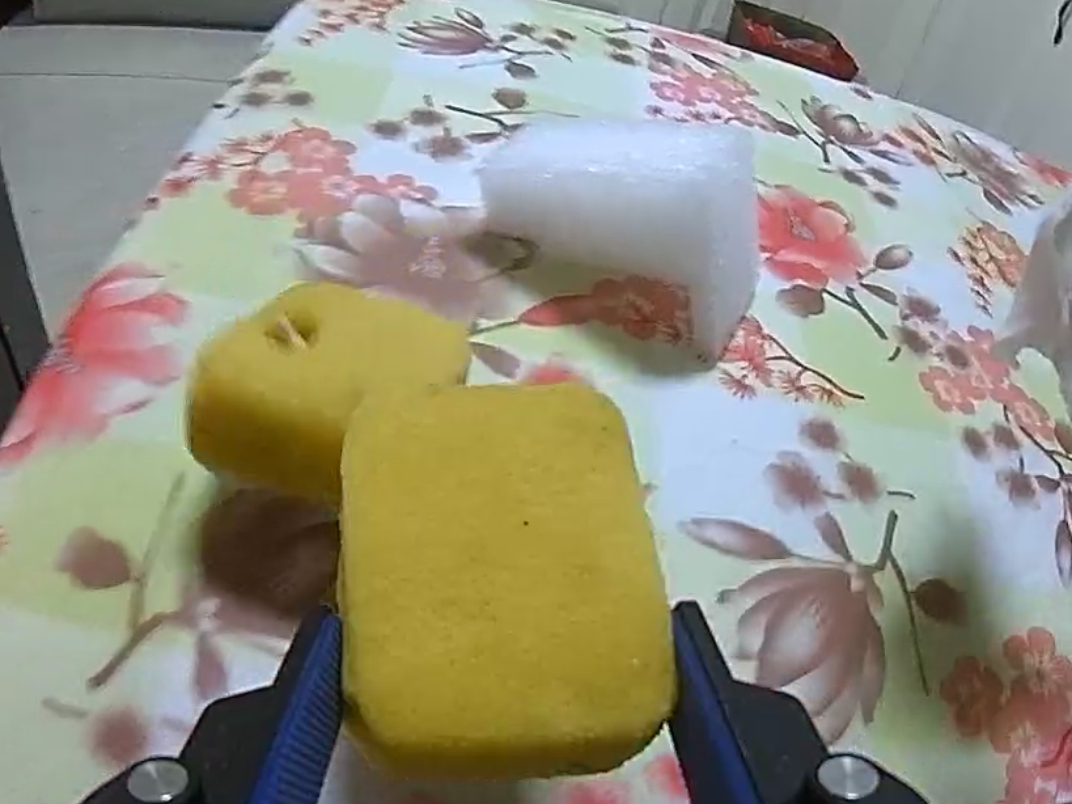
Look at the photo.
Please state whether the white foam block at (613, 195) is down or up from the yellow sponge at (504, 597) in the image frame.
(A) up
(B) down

A

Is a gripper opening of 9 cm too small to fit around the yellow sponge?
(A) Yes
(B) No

B

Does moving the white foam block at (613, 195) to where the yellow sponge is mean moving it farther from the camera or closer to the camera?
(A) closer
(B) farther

A

